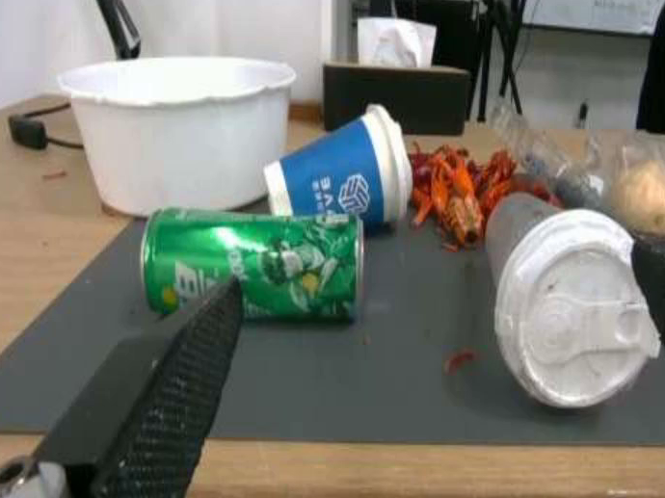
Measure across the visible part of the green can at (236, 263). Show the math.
Real size ≈ 14.2 cm
Edges: (140, 260), (362, 268)
Size in pixels = √((362 - 140)² + (268 - 260)²) = 222 px
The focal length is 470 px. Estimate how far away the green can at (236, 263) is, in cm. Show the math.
Depth = focal length × real size / size in pixels = 470 × 14.2 / 222 = 30.1 cm
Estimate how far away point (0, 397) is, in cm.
25.7
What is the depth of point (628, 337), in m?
0.249
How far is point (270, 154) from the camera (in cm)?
48.0
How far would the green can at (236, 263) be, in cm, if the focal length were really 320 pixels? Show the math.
Depth = focal length × real size / size in pixels = 320 × 14.2 / 222 = 20.5 cm
